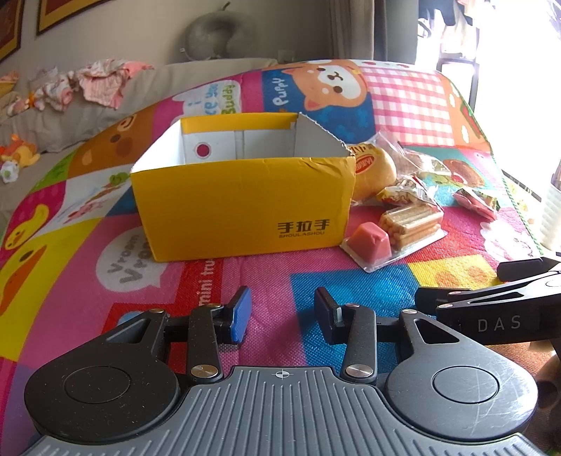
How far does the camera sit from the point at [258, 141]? Approximately 328 millimeters
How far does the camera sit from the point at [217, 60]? Approximately 898 millimeters
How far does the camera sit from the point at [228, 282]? Approximately 181 millimeters
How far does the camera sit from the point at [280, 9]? Approximately 916 millimeters
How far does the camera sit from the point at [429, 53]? Approximately 2074 millimeters
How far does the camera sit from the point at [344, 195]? Approximately 187 millimeters
